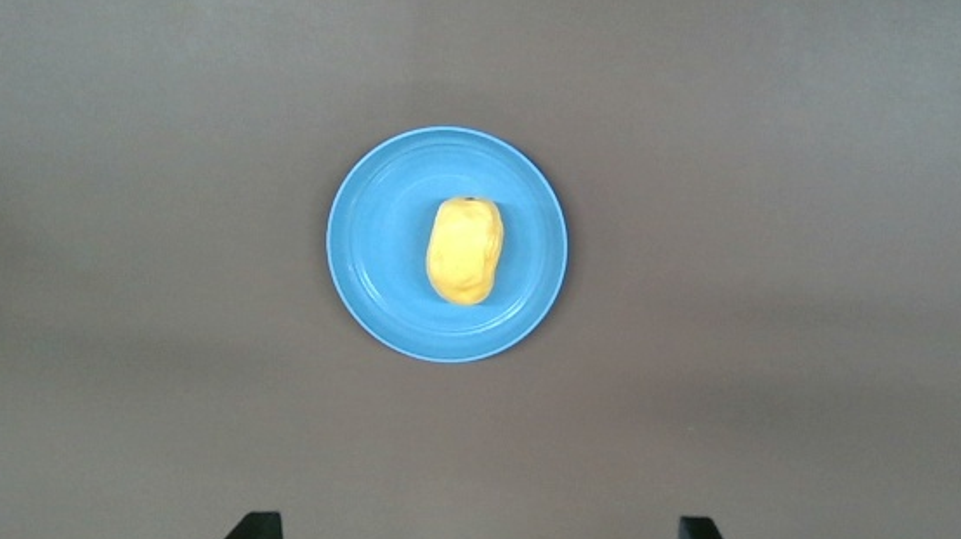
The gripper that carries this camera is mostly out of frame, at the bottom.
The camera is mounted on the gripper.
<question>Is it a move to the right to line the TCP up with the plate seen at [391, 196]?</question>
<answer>No</answer>
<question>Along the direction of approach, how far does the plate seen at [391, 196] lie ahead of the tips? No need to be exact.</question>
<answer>Around 42 cm</answer>
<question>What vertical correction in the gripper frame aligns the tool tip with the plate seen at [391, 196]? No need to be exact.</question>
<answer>9 cm up</answer>
